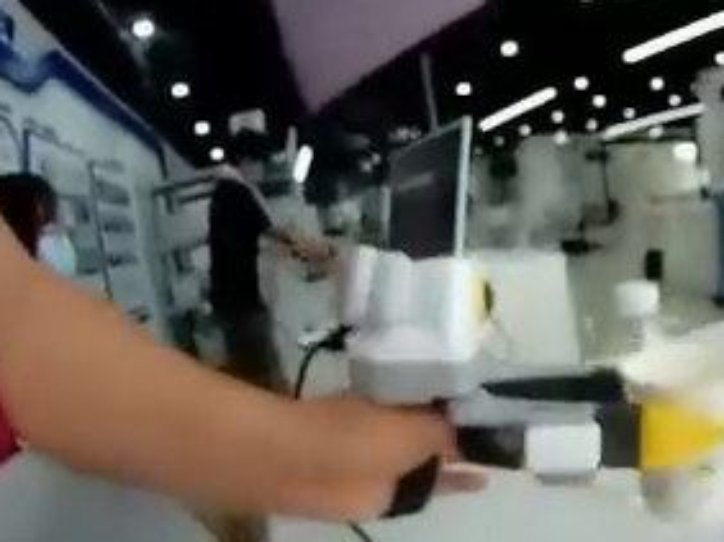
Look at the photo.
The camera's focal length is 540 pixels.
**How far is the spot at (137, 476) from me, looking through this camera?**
0.231 m

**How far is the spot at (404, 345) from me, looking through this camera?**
0.245 m

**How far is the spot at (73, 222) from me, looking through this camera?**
3.033 m

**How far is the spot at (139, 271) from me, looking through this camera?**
4.133 m

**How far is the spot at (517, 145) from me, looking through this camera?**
4.982 m

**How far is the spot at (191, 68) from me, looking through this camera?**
4.275 m

